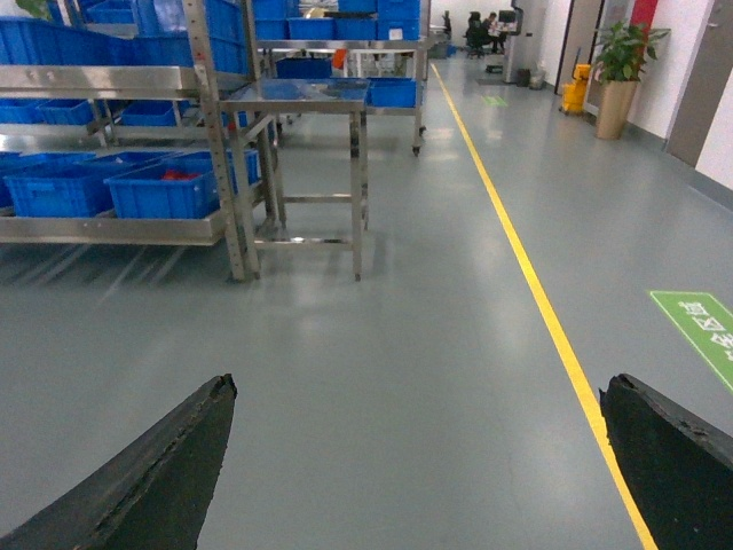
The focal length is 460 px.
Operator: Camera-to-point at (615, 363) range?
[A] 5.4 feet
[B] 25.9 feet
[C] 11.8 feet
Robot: [A]
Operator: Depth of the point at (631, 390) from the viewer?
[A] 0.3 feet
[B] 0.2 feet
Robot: [A]
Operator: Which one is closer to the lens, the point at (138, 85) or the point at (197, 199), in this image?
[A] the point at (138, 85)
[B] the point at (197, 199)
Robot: [A]
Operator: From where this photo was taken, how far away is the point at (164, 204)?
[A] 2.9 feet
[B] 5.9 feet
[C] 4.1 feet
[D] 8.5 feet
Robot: [B]
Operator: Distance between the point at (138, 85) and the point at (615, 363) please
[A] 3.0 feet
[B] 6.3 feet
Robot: [B]
